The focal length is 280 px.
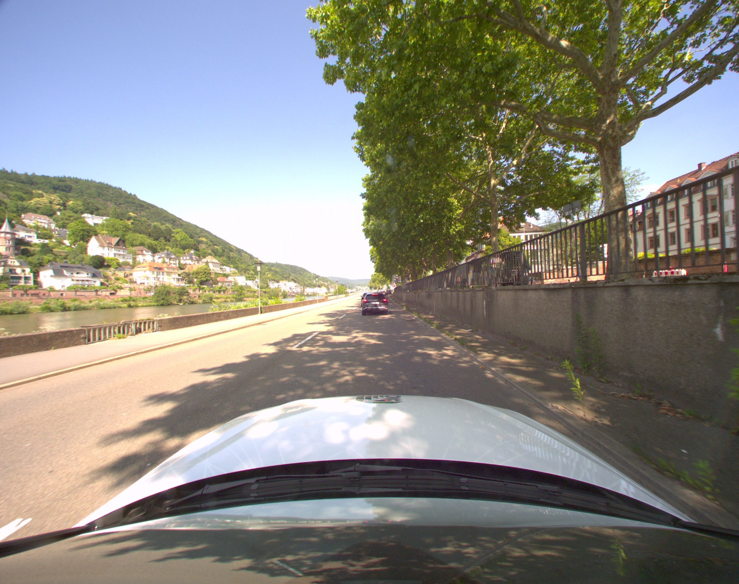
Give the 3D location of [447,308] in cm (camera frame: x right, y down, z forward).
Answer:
(350, 87, 1327)

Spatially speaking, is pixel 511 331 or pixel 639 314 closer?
pixel 639 314

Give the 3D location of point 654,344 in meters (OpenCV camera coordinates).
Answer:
(3.35, 0.64, 3.31)

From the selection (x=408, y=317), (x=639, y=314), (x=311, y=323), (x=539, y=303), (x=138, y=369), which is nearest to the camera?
(x=639, y=314)

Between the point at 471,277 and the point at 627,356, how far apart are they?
22.2 ft

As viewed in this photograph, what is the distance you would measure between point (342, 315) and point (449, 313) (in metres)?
8.15

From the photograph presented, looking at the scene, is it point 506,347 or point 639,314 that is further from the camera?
point 506,347

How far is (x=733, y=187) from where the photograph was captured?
2.66 m

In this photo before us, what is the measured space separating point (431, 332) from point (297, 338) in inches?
194

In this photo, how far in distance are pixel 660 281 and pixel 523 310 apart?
10.4ft

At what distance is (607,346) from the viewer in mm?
3975

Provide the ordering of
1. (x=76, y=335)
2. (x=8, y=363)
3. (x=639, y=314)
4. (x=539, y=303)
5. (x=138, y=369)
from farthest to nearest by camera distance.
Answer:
(x=76, y=335) → (x=8, y=363) → (x=138, y=369) → (x=539, y=303) → (x=639, y=314)

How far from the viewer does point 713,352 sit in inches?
96.5

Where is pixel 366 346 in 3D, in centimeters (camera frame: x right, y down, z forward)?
(-23, 156, 776)

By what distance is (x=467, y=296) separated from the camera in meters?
10.3

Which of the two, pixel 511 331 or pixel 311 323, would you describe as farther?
pixel 311 323

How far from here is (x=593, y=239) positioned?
4.38m

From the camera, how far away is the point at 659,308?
3244 mm

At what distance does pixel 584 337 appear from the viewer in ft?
14.3

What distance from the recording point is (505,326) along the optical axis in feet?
23.7

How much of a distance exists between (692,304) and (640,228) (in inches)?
48.1

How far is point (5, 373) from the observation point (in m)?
5.83

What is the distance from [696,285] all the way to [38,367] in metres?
11.8
